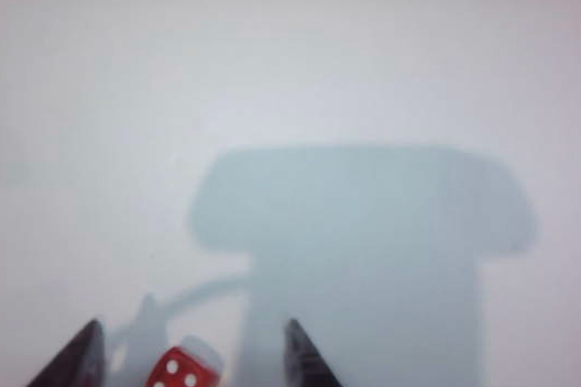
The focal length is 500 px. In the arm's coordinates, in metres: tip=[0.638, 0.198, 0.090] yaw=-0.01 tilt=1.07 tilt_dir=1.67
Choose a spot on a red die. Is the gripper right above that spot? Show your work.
Red die: at (182, 372)
Where the gripper would land: (230, 339)
Error right in the image ≈ -0.008 m
Error up in the image ≈ -0.008 m
Image right, in the arm's axes = (cos(yaw), sin(yaw)) = (cos(-0.01), sin(-0.01)) = (1.000, -0.010)
Image up, in the arm's axes = (-sin(yaw), cos(yaw)) = (0.010, 1.000)
Move = error right × image right + error up × image up = -0.008 × (1.000, -0.010) + (-0.008) × (0.010, 1.000) = (-0.008, -0.008) m
Target = tip + move = (0.638, 0.198) + (-0.008, -0.008) = (0.630, 0.190) m
Distance to move = √((-0.008)² + (-0.008)²) = 0.011 m
Lined up (within 0.02 m)? 0.011 < 0.02, so yes
